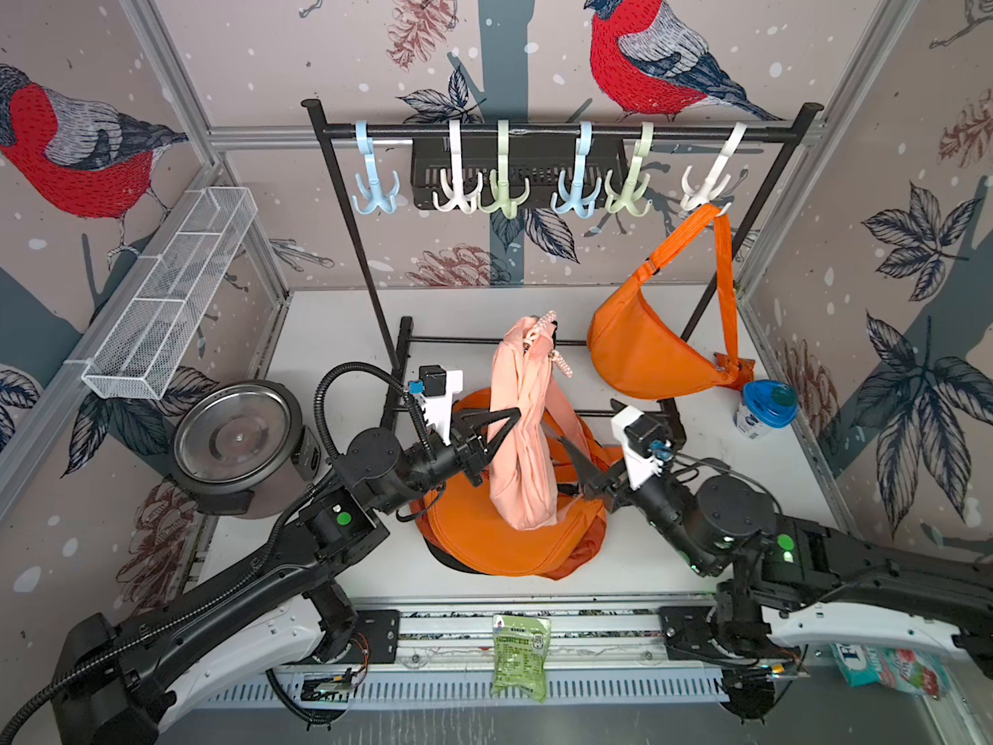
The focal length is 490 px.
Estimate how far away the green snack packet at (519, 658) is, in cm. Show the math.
Real span ≈ 8.0 cm
Opposite edges: (492, 657), (546, 659)
Span in pixels = √((546 − 492)² + (659 − 657)²) = 54 px
Depth = focal length × real span ÷ span in pixels = 490 × 8.0 ÷ 54 = 72.6 cm
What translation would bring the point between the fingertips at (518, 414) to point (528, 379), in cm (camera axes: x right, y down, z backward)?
1.4, -4.7, 0.2
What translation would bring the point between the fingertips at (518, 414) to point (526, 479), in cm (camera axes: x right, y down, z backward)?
1.0, 8.1, 1.2
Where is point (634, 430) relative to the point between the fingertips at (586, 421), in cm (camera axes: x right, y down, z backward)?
2.2, -1.6, 12.9
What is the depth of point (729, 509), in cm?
44.3
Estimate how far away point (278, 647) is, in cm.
57.7
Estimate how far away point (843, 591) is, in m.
0.46
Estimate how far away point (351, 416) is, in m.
1.00
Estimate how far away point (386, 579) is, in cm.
81.3
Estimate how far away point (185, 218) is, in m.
0.85
